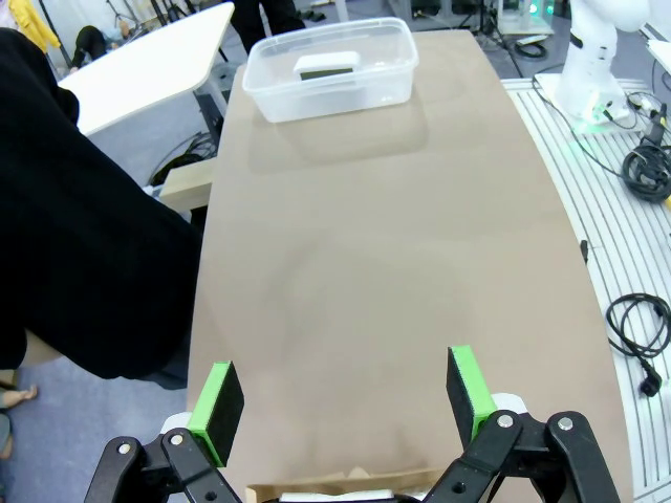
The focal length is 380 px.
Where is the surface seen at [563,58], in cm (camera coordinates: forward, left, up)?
(199.6, -150.4, 134.8)

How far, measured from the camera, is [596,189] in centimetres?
68.9

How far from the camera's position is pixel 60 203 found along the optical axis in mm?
434

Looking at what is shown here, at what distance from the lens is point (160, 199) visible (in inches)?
65.52

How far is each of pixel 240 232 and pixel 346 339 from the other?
257 mm

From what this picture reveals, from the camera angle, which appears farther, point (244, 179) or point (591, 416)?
point (244, 179)

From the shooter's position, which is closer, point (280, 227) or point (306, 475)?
point (306, 475)

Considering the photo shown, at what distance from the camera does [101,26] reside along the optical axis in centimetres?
315.4

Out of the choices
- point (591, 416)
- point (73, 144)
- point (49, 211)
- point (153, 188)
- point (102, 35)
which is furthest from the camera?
point (102, 35)

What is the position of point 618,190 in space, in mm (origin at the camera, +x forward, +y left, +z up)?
(677, -617, 152)

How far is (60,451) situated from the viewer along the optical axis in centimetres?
142.1

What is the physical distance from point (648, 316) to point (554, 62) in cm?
217.0

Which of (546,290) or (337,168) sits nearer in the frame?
(546,290)

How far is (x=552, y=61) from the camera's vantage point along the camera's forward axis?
1.988 metres

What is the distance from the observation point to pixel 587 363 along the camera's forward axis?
0.419m

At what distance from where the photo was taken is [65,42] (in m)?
3.176

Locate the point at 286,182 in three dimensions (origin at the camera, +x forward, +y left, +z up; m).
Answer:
(0.650, 0.092, 0.132)

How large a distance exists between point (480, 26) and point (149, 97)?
2146 millimetres

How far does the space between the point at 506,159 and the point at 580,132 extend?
1.169 feet

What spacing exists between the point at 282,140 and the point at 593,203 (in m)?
0.656

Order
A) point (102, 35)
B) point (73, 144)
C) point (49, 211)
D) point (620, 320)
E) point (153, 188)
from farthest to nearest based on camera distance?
point (102, 35) → point (153, 188) → point (620, 320) → point (73, 144) → point (49, 211)

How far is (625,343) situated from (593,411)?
0.214 m

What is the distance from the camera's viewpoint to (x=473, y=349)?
1.519 ft
